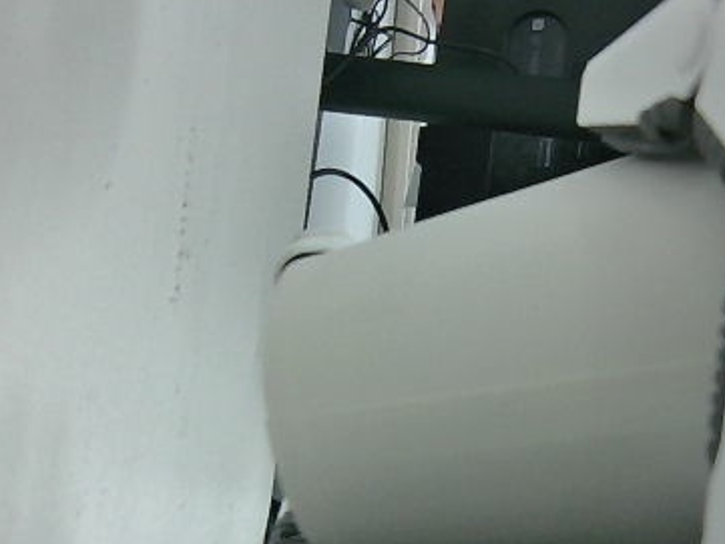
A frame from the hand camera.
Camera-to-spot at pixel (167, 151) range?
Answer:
Roughly 31.6 cm from the viewpoint.
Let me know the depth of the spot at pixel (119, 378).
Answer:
That's 29.8 cm.
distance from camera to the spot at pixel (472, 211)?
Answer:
Estimated at 13.0 cm.
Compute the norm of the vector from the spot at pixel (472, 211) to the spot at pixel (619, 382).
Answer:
Looks like 3.5 cm.
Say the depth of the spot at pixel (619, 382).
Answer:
Maybe 10.6 cm.
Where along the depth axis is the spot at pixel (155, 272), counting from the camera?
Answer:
Its depth is about 31.5 cm.
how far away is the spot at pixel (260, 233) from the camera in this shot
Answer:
40.5 cm, roughly.
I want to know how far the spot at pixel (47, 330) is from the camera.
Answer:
About 25.9 cm from the camera.
